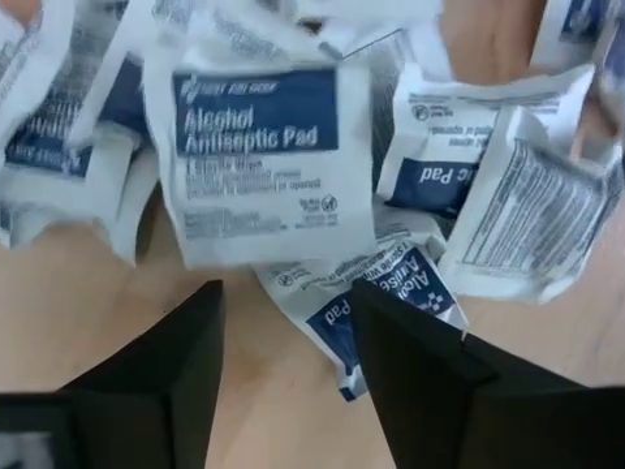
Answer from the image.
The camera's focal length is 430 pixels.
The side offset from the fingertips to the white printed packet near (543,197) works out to 2.3 inches right.
